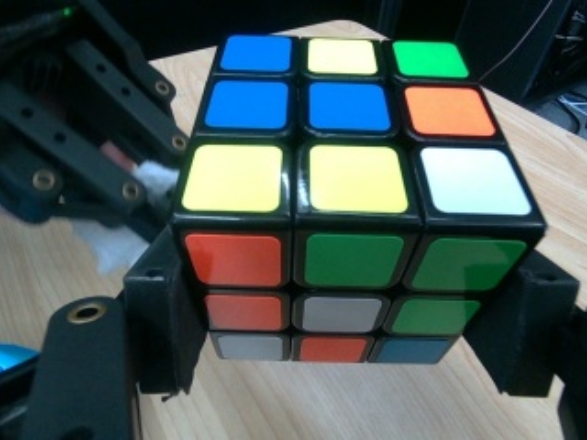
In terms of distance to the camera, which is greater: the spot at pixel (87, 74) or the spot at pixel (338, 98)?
The spot at pixel (87, 74).
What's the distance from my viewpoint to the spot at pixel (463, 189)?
56 millimeters.
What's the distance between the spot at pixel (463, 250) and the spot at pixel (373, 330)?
28 millimeters.
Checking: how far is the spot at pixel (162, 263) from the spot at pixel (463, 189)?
46 millimeters.
